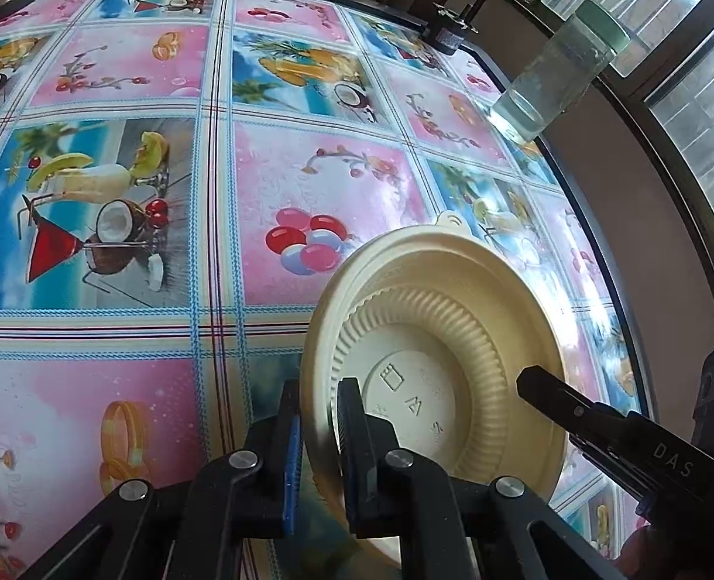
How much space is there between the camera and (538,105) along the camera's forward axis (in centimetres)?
35.1

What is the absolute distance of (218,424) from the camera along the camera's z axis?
129 mm

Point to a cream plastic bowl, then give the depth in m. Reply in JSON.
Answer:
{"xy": [453, 321], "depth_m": 0.181}

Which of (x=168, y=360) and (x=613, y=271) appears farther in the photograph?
(x=613, y=271)

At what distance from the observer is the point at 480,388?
18.0cm

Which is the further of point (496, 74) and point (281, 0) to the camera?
point (496, 74)

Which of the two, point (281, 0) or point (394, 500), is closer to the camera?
point (394, 500)

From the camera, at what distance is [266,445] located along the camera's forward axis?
0.267 ft

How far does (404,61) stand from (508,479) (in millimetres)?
416

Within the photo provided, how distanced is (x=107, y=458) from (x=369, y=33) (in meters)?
0.468

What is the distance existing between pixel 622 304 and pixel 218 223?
1.383 feet

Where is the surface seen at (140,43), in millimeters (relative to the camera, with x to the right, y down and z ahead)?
(-166, -200, 199)

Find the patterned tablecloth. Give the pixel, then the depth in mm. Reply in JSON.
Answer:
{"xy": [114, 321], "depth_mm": 125}

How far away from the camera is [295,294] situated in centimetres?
16.8

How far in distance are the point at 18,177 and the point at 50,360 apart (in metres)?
0.108

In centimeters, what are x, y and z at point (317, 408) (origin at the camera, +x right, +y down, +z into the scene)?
(-1.1, 3.4, 10.0)

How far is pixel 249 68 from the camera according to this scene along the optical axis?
230 mm

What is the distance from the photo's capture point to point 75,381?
10.7 centimetres

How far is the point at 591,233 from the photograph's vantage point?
36.8cm
